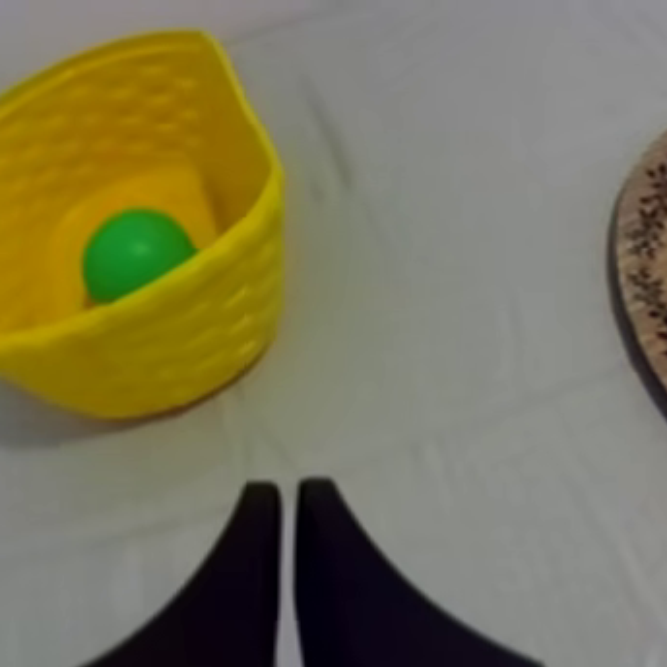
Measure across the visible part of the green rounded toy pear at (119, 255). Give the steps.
Physical size ≈ 6.4 cm
Edge pixels: (83, 276), (176, 223)
Apparent size = √((176 - 83)² + (276 - 223)²) = 107 px
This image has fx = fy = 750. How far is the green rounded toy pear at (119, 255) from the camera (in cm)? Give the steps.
Depth = focal length × physical size / apparent size = 750 × 6.4 / 107 = 44.9 cm
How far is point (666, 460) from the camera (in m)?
0.348
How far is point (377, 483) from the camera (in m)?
0.387
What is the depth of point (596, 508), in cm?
34.7
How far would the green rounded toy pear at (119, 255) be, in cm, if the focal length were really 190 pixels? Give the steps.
Depth = focal length × physical size / apparent size = 190 × 6.4 / 107 = 11.4 cm
